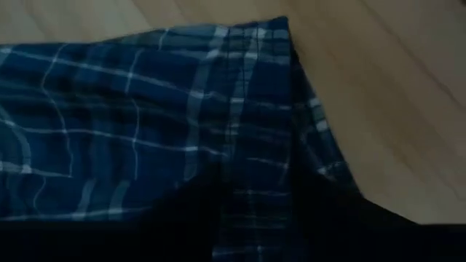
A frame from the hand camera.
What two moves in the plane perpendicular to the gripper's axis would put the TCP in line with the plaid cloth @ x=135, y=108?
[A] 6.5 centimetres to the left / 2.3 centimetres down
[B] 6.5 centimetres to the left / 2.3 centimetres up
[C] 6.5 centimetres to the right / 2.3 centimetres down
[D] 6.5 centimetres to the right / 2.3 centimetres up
[B]
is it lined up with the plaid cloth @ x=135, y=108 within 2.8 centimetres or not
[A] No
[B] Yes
[A]
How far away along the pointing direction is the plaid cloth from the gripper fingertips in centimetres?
3.0 centimetres.
